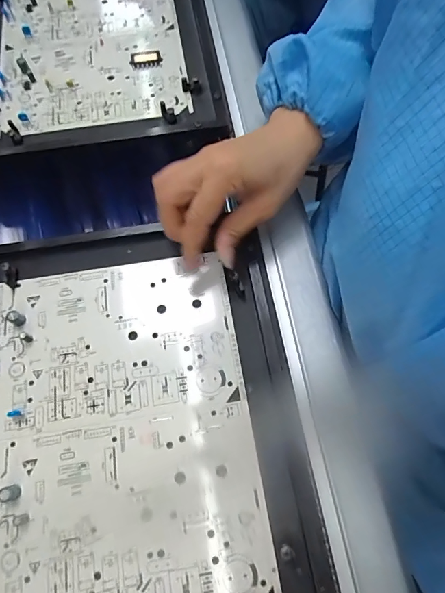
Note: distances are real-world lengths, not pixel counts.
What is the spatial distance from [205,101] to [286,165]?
0.580 feet

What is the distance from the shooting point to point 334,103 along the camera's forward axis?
280mm

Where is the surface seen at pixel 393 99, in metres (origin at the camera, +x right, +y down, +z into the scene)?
(0.089, -0.102, 0.201)

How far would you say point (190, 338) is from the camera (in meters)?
0.316

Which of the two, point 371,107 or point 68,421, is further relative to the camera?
point 68,421

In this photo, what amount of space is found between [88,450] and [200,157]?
0.236m

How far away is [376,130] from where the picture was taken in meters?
0.211

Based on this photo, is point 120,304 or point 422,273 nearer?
point 422,273

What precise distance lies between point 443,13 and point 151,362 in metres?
0.275

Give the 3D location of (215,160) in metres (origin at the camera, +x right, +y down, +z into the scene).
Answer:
(-0.005, -0.099, 0.281)

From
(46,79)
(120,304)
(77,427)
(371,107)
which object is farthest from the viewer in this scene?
(46,79)

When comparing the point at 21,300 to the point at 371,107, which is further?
the point at 21,300

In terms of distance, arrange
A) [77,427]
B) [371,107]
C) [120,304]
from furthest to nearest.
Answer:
[120,304] > [77,427] > [371,107]

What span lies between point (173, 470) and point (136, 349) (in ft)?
0.317

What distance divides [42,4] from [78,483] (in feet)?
1.819

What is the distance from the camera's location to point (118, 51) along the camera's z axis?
1.455 ft

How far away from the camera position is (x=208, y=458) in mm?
282

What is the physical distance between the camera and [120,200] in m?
0.484

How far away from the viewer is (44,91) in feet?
1.374

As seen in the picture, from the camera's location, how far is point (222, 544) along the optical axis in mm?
264

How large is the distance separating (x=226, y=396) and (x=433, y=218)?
0.614 ft

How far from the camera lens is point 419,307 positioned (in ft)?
0.711

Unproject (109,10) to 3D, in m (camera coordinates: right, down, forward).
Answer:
(-0.141, -0.354, 0.474)
